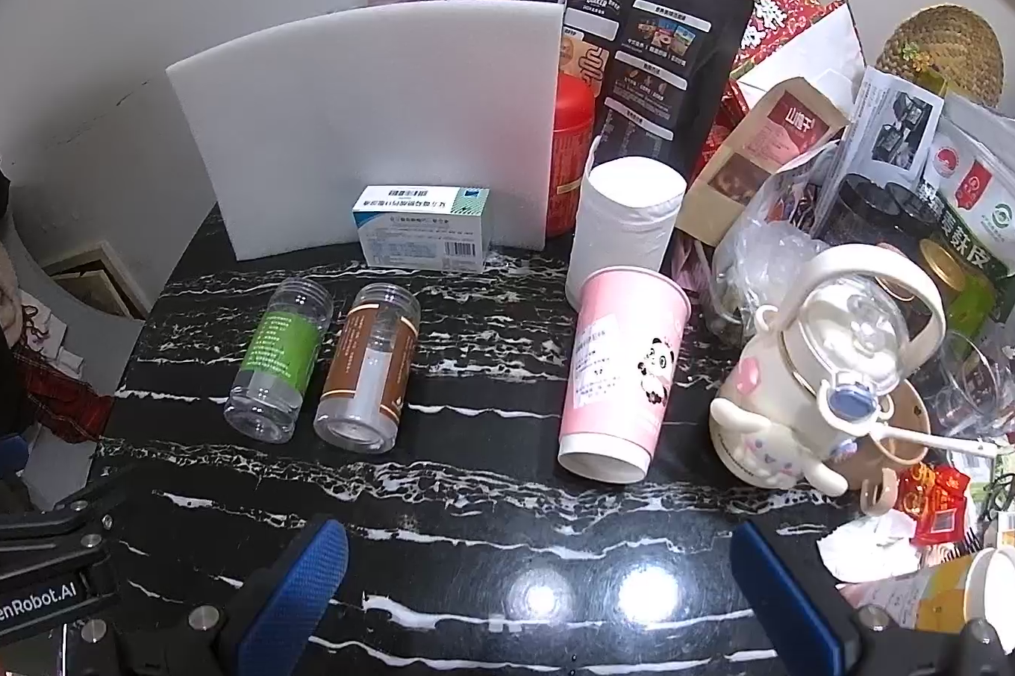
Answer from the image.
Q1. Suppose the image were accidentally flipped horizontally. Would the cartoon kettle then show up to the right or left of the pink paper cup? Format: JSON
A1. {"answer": "left"}

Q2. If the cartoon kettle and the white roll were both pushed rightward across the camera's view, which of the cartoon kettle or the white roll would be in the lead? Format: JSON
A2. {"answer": "the cartoon kettle"}

